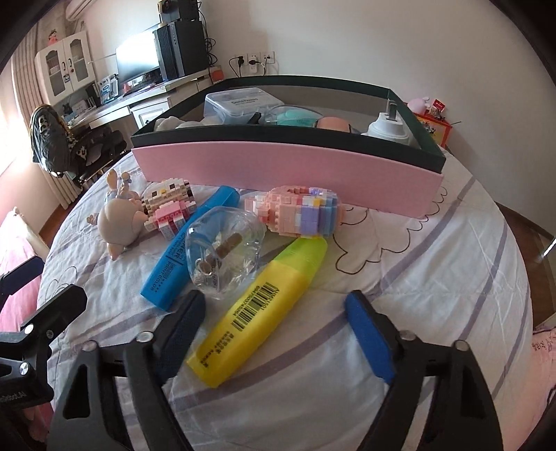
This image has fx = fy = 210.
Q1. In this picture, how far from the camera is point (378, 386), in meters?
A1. I'd estimate 0.078 m.

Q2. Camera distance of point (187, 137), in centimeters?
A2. It's roughly 15.1 cm from the lens.

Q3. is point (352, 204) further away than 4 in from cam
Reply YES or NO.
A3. YES.

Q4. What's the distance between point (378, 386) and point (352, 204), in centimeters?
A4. About 12.9 cm, straight-line.

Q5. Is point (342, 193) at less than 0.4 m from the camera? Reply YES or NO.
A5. YES.

